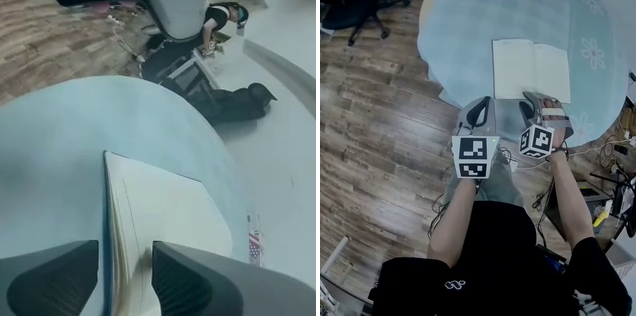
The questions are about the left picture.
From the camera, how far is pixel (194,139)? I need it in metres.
0.359 metres
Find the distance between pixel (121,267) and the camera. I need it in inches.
4.4 inches
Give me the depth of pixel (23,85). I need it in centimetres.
72.4 centimetres
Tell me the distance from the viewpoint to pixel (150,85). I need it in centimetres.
29.9 centimetres
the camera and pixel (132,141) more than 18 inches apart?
no
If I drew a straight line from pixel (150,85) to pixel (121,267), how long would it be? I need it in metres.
0.306 metres
